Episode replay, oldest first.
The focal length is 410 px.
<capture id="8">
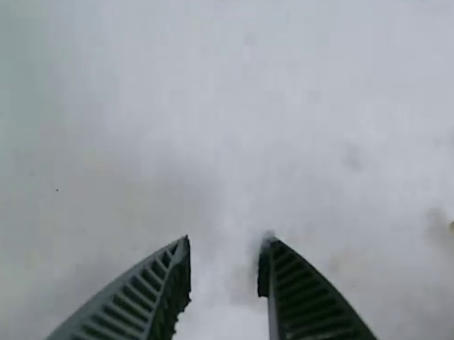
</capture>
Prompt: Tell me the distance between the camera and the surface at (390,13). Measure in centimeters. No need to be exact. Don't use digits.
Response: Eighteen centimetres.

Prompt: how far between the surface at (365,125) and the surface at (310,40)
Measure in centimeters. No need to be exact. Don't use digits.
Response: Four centimetres.

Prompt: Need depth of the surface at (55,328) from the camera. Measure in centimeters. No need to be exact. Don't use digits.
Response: Fifteen centimetres.

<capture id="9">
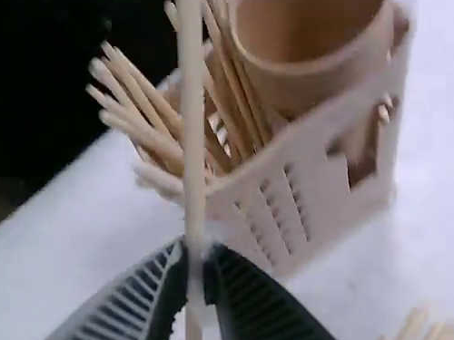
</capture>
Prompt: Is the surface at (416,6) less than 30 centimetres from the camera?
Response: Nope.

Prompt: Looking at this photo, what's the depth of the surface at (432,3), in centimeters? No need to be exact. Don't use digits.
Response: Thirty-nine centimetres.

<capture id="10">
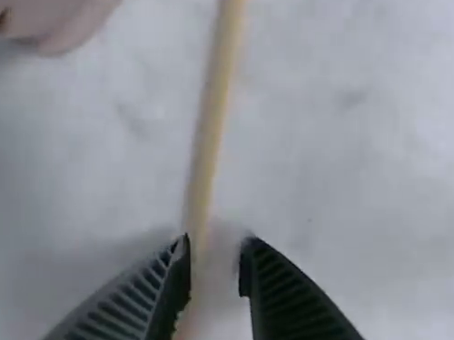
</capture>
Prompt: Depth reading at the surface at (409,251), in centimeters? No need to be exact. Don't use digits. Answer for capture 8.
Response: Sixteen centimetres.

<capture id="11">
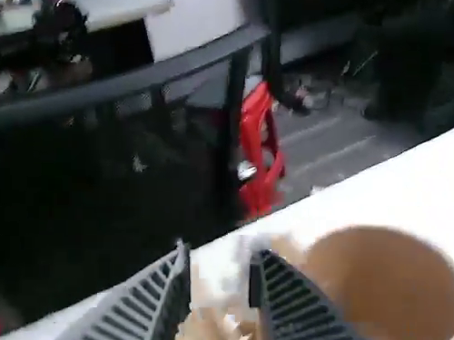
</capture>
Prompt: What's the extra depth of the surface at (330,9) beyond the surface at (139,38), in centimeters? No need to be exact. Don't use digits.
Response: Seventy-one centimetres.

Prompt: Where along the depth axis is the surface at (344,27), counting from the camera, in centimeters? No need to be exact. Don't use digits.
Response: Two hundred fifty-four centimetres.

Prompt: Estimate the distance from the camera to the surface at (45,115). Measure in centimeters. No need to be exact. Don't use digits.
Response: Thirty-nine centimetres.

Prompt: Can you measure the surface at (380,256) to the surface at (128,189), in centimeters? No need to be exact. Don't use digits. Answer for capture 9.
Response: Twenty-four centimetres.

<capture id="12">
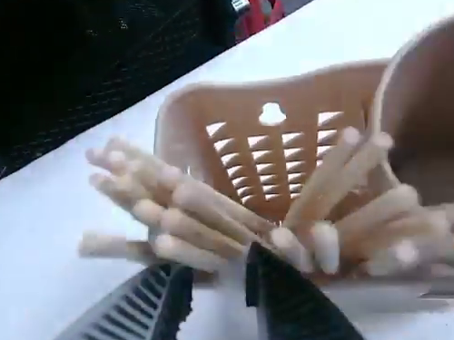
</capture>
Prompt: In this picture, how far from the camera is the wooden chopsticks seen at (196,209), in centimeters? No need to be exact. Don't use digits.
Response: Thirteen centimetres.

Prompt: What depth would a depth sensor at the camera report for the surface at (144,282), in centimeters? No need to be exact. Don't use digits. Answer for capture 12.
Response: Eleven centimetres.

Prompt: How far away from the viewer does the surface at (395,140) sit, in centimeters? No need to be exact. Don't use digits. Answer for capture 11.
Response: One hundred ninety-four centimetres.

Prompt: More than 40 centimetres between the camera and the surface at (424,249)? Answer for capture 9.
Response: Nope.

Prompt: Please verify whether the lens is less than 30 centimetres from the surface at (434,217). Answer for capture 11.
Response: Nope.

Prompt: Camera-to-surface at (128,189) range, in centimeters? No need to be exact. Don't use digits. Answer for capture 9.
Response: Forty-one centimetres.

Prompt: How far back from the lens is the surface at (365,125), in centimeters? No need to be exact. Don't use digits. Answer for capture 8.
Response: Seventeen centimetres.

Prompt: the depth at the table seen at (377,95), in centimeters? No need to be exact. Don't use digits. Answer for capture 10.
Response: Twelve centimetres.

